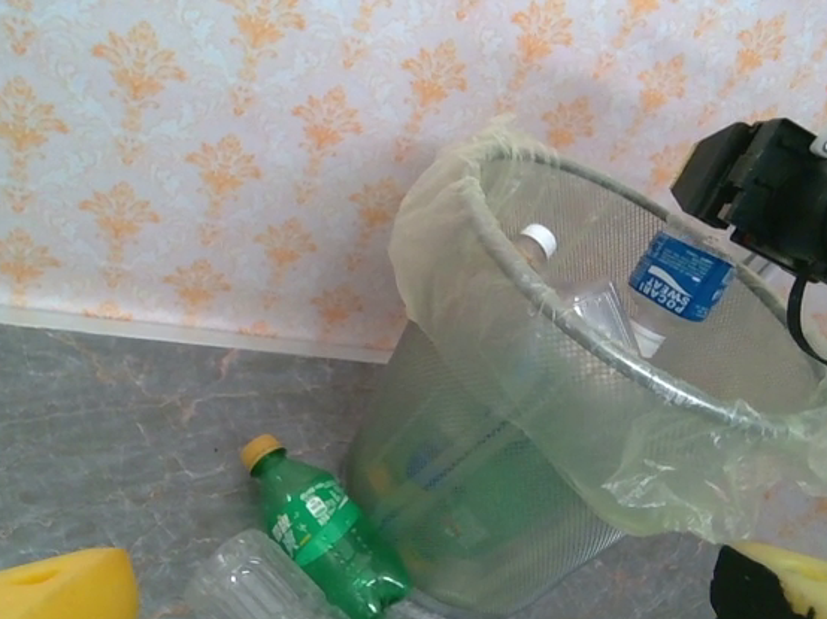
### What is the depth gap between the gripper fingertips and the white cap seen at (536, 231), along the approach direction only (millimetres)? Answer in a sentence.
For the fingertips to be even with the white cap seen at (536, 231), the arm must advance 391 millimetres.

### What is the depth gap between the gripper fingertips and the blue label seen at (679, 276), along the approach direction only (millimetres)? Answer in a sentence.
For the fingertips to be even with the blue label seen at (679, 276), the arm must advance 333 millimetres.

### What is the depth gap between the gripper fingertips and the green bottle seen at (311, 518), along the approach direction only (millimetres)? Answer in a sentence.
For the fingertips to be even with the green bottle seen at (311, 518), the arm must advance 245 millimetres.

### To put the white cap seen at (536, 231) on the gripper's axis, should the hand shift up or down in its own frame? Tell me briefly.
Move down.

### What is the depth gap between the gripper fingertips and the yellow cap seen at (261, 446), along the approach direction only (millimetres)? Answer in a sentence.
For the fingertips to be even with the yellow cap seen at (261, 446), the arm must advance 301 millimetres.

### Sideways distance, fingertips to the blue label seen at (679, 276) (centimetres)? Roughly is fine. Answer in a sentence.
The sideways correction needed to align the end effector with the blue label seen at (679, 276) is 18 centimetres right.

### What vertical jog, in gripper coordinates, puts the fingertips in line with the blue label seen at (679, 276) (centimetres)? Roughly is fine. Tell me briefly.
The gripper should go 6 centimetres down.

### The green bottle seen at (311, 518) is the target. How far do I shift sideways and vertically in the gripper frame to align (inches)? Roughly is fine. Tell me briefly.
Move the gripper 3 inches left and 8 inches down.

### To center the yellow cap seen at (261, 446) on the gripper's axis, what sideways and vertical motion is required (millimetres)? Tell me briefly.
Go 120 millimetres left and 182 millimetres down.

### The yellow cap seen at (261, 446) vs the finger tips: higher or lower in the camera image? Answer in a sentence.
The yellow cap seen at (261, 446) is higher in the camera image.

